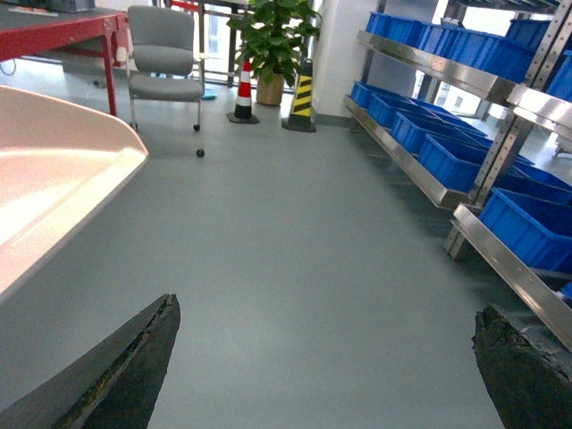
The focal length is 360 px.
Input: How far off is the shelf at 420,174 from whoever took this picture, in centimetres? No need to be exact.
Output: The depth is 207cm.
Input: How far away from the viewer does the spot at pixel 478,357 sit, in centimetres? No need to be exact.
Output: It's about 10cm away.
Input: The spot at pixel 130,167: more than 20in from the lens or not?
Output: No.
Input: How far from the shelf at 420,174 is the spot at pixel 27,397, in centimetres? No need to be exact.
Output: ~218cm
